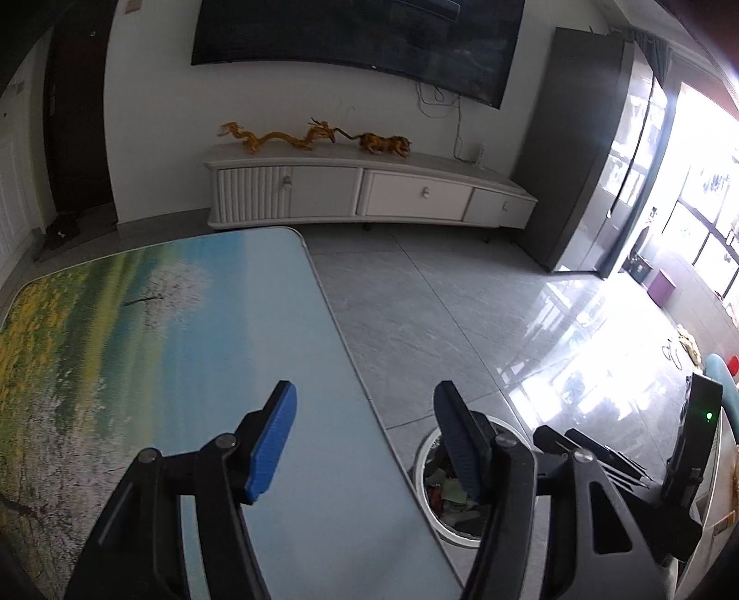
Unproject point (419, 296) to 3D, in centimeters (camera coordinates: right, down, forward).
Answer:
(21.3, -5.7, 111.5)

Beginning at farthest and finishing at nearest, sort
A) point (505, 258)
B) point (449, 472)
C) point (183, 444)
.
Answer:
point (505, 258)
point (449, 472)
point (183, 444)

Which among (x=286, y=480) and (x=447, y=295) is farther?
(x=447, y=295)

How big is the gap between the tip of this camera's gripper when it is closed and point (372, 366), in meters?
0.71

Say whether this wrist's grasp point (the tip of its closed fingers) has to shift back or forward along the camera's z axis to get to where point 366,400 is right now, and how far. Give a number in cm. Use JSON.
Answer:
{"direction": "forward", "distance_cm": 11.2}

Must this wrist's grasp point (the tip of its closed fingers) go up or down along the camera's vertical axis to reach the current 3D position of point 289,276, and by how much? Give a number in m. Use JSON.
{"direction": "up", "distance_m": 0.077}

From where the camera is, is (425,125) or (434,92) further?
(425,125)

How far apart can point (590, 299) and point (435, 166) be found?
54.14 inches

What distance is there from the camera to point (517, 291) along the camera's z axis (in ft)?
4.31

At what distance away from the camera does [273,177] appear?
37.51 inches

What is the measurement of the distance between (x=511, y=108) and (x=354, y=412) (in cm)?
193.5

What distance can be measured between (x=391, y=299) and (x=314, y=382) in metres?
0.84

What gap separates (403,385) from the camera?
80.3cm

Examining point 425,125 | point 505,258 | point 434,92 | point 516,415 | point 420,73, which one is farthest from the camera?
point 505,258

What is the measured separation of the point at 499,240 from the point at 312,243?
1237 mm

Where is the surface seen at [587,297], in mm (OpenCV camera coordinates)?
(1511, -95, 1496)

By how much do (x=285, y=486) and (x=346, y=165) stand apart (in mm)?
1102

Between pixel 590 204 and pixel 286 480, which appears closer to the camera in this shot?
pixel 286 480

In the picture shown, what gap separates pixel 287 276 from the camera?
340 millimetres

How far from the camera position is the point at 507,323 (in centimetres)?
110.7

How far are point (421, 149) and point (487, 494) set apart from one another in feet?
5.32

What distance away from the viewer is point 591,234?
1.39 metres

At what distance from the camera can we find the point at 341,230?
1.38m

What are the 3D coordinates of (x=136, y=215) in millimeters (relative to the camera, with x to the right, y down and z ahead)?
(-1174, -489, 1042)

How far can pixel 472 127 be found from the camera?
51.60 inches

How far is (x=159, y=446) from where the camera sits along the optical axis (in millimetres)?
168

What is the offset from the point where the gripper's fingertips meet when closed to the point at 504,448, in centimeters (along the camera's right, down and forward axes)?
(4.1, 0.6, -6.1)
